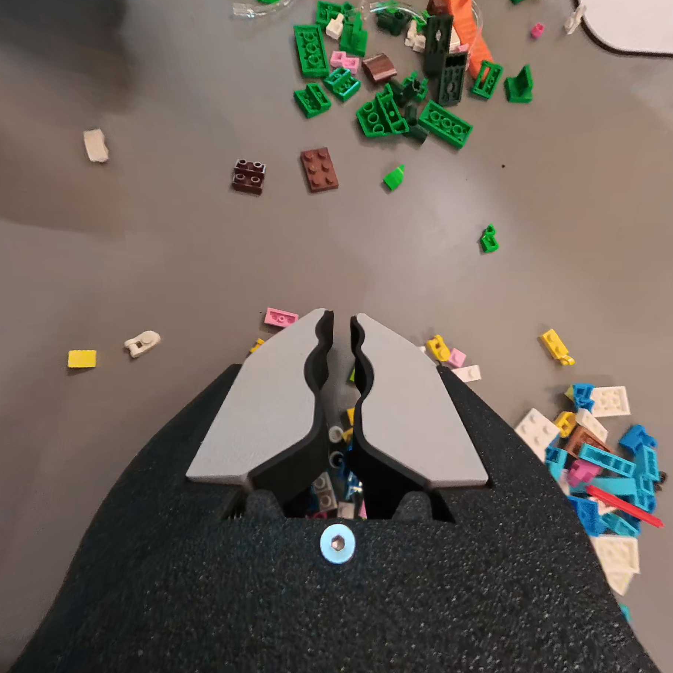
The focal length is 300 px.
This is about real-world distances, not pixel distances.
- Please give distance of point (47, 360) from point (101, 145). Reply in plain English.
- A string stretched from point (47, 360) to point (101, 145) would measure 11.1cm.
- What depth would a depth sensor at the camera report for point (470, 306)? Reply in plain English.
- As far as I can tell, point (470, 306) is 17.2cm from the camera.
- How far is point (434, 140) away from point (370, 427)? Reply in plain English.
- As the crow flies, point (434, 140) to point (370, 427) is 19.1cm.
